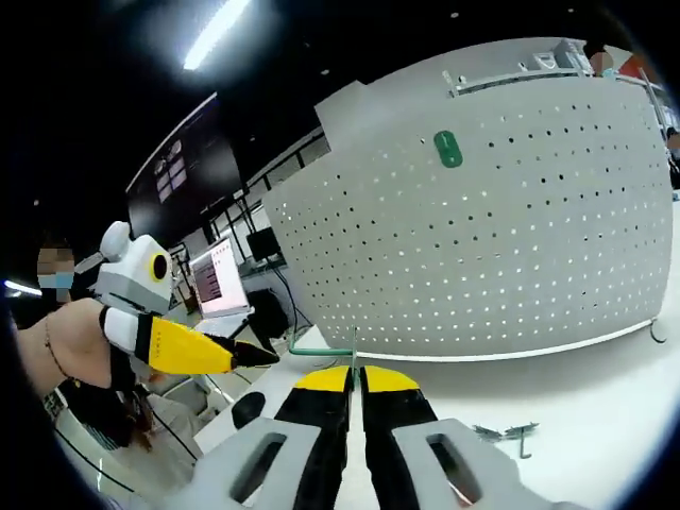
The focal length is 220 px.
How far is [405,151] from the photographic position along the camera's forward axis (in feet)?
0.801

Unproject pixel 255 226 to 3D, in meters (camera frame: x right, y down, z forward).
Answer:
(-2.305, -0.793, 4.896)

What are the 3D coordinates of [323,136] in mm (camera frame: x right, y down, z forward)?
(-516, -2136, 3426)

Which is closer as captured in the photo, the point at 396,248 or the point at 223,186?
the point at 396,248

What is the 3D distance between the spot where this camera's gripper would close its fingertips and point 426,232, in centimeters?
19.1

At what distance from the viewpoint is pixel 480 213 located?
22.8cm

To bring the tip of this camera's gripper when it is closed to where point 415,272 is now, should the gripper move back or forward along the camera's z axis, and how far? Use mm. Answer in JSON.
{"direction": "forward", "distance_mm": 176}

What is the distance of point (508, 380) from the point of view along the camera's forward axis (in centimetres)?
23.1

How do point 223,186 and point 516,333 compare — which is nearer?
point 516,333

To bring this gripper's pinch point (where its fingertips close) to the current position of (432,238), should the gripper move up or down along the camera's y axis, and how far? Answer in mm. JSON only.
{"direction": "up", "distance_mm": 83}

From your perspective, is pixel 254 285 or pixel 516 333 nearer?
pixel 516 333

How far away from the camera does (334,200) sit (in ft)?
1.069

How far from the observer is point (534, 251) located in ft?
0.674

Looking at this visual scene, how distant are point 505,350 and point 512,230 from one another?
0.189m

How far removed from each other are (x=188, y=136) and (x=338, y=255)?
1.949 feet

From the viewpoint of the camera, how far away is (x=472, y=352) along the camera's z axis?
0.303 meters

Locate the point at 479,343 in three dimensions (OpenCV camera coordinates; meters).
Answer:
(0.195, 0.128, 0.290)

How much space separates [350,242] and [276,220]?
0.544 ft

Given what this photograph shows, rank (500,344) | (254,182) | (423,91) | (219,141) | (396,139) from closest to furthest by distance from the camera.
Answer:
(396,139)
(500,344)
(219,141)
(423,91)
(254,182)

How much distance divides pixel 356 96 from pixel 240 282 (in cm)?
286.0

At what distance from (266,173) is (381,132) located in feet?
15.515

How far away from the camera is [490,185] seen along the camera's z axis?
209mm

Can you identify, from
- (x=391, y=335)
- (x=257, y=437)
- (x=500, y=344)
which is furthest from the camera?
(x=391, y=335)

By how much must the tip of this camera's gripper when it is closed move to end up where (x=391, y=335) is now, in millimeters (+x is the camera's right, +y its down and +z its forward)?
(55, 76, 248)

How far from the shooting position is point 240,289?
61.4 cm

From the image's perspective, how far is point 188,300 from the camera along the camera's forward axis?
3458 millimetres

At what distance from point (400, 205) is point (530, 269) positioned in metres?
0.190
